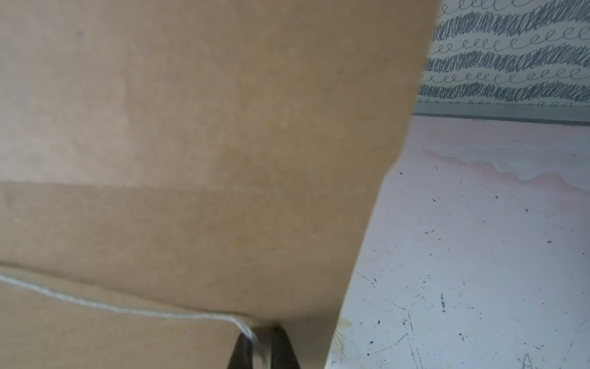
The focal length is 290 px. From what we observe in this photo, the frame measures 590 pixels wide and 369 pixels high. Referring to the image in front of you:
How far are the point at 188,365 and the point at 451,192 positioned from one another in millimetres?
414

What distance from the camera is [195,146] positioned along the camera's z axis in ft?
0.180

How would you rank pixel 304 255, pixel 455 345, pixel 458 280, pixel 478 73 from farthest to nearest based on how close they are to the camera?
pixel 478 73
pixel 458 280
pixel 455 345
pixel 304 255

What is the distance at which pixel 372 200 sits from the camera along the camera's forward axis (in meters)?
0.071

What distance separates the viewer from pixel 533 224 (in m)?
0.366

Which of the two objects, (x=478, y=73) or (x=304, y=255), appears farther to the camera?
(x=478, y=73)

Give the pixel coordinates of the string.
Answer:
(119,309)

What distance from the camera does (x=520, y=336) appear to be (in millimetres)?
326

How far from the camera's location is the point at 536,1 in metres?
0.339

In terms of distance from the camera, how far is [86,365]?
9.3 cm

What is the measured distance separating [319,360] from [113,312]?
71 millimetres

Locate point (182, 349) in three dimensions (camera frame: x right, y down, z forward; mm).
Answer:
(-39, 53, 94)

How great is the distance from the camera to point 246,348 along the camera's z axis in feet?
0.269

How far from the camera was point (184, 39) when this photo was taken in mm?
46

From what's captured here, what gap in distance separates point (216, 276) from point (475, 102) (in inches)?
20.81

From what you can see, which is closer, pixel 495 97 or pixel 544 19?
pixel 544 19

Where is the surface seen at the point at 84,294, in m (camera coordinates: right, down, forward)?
(-0.061, 0.030, 0.075)

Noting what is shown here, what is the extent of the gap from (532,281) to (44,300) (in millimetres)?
425
